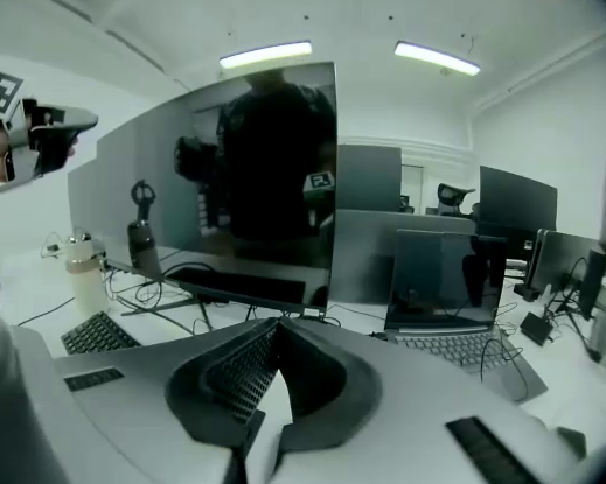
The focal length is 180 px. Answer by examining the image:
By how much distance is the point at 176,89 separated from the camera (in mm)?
2034

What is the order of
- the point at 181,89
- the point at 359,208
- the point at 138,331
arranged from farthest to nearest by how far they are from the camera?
the point at 181,89 → the point at 359,208 → the point at 138,331

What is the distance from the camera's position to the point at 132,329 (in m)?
0.317

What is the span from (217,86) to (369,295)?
2.001 feet

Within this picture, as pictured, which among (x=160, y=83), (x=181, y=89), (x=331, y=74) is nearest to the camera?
(x=331, y=74)

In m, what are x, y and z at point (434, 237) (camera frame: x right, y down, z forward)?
(0.310, -0.007, 0.373)

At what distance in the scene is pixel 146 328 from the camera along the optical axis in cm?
33.5

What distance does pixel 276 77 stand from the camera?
0.180 metres

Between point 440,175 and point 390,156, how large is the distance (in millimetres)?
3859

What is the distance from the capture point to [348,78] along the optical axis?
2501 mm

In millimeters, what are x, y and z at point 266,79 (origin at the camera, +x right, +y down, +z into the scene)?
(-43, -222, 182)

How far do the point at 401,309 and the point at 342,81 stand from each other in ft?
12.749

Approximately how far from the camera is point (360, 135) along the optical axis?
2.655m

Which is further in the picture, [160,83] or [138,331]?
[160,83]

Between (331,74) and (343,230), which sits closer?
(331,74)

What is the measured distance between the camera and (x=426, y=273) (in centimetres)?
38.3

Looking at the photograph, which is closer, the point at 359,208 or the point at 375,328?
the point at 375,328

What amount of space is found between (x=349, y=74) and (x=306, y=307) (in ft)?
12.651

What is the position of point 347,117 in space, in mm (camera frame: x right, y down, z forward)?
(882, -2286, 2818)

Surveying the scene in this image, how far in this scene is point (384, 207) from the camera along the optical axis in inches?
24.00

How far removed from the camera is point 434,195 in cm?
330.6

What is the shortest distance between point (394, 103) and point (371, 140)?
98.0cm

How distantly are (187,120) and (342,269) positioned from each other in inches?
20.12
